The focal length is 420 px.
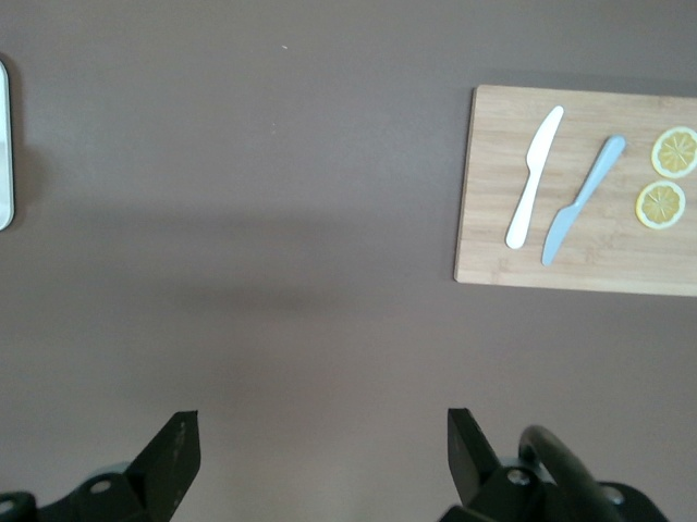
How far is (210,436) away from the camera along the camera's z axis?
59.0 cm

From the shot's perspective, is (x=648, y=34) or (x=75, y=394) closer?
(x=648, y=34)

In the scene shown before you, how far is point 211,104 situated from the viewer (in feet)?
1.664

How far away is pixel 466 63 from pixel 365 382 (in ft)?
1.389

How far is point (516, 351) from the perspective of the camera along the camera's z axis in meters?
0.563

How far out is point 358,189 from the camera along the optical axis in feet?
1.724

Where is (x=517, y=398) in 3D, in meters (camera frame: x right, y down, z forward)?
(0.229, 0.187, 0.576)

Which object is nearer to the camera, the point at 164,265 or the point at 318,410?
the point at 164,265

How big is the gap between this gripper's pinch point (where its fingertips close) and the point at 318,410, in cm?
44.4

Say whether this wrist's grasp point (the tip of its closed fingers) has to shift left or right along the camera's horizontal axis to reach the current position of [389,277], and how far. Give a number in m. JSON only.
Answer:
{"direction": "right", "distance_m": 0.060}

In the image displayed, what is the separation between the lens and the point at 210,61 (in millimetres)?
498

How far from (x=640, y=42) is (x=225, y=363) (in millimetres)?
650

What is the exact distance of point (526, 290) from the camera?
0.548 m

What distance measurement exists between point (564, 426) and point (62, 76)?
793 millimetres

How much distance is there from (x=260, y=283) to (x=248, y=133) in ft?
0.619

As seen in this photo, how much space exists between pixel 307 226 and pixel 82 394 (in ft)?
1.295

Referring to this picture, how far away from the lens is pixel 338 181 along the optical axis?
1.718 feet

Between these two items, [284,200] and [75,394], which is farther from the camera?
[75,394]

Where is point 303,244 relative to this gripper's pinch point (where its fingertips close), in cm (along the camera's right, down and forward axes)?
(-5.0, -8.3, 37.5)

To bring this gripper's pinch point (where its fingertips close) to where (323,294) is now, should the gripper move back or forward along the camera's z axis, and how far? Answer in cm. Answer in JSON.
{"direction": "forward", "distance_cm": 38.7}

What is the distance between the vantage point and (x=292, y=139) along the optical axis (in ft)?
1.688

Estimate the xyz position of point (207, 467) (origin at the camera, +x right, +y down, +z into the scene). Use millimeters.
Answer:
(-206, 293, 600)

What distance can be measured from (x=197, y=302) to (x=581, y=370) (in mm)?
523

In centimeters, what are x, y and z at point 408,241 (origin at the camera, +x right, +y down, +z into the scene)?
(7.4, -2.6, 53.7)

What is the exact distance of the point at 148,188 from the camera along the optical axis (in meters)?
0.527
